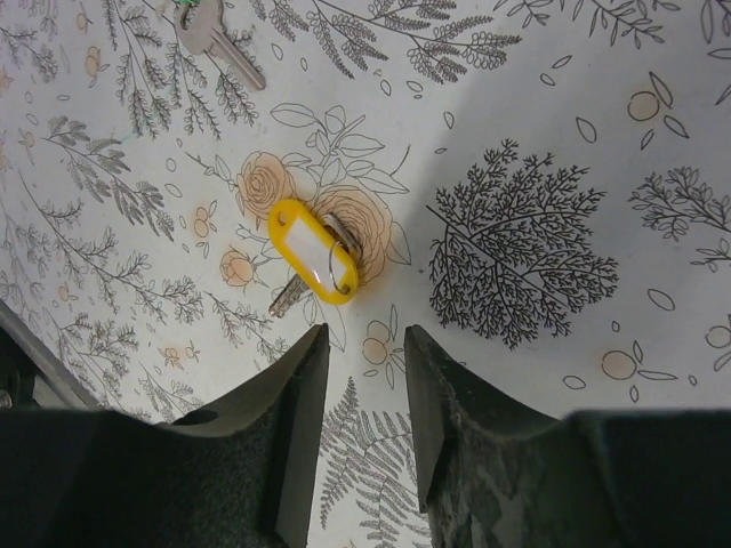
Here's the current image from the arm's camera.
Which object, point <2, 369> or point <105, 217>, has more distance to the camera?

Point <2, 369>.

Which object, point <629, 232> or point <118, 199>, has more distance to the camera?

Point <118, 199>.

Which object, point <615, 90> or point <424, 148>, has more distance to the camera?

Point <424, 148>.

